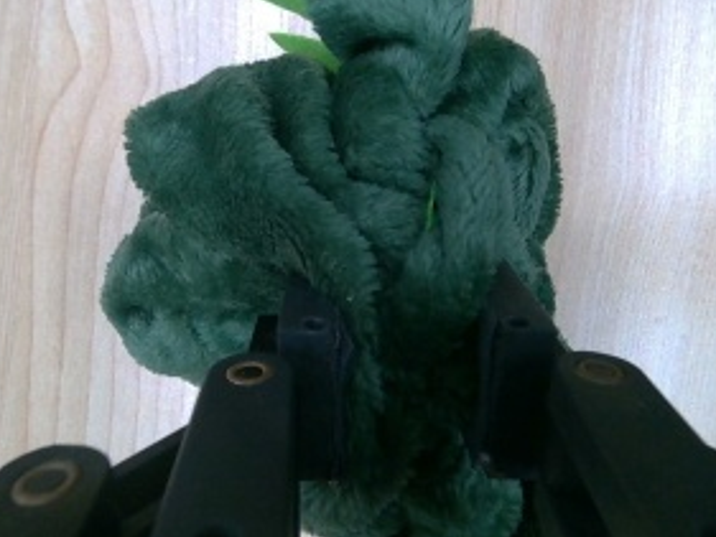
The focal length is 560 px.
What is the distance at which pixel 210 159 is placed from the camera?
3.34 inches

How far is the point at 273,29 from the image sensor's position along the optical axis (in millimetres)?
188

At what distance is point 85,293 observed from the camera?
0.632 ft

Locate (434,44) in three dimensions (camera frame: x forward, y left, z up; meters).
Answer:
(0.083, -0.011, 0.034)

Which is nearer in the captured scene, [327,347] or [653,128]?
[327,347]

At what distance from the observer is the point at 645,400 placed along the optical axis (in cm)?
6.7

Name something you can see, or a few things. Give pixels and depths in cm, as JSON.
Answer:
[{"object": "green plush toy", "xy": [345, 204], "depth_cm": 8.2}]

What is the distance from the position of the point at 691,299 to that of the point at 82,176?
0.222 metres

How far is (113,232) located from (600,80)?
180mm

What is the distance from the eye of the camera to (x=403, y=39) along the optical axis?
83mm

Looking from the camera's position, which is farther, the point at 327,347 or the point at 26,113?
the point at 26,113

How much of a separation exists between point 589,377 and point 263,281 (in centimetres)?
5.1

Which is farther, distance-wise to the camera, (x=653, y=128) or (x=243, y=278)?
(x=653, y=128)

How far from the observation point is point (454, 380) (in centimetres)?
8.5

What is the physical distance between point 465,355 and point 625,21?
168 mm

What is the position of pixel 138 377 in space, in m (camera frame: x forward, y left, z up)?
(0.196, 0.079, -0.039)

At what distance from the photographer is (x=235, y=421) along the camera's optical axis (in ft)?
0.205

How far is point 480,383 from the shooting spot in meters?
0.081
